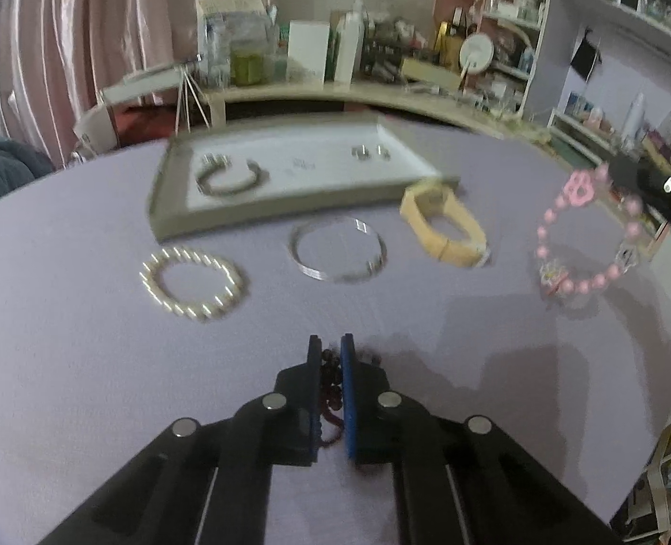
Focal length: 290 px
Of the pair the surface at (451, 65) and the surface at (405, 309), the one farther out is the surface at (451, 65).
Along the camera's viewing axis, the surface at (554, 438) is 5 inches out.
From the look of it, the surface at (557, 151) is 25 inches from the camera.
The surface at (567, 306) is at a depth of 8 inches.
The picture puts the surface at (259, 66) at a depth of 23 inches.
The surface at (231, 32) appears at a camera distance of 20 inches.
